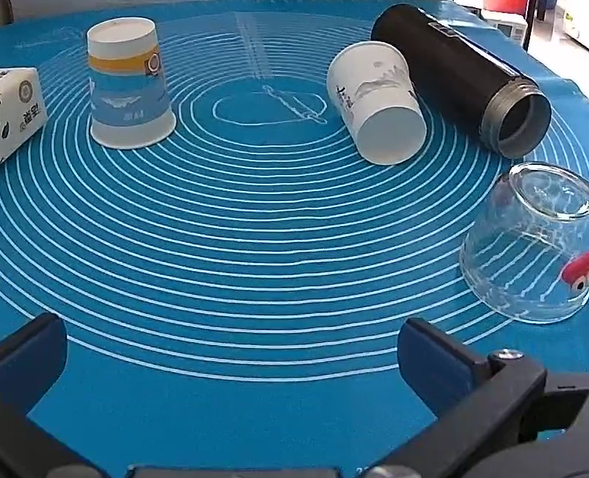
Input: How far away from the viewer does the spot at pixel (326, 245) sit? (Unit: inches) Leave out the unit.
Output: 12.2
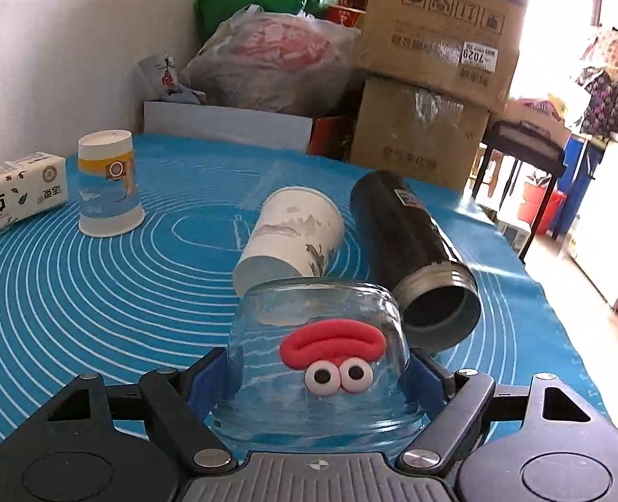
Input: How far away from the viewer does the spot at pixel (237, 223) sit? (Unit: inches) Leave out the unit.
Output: 13.2
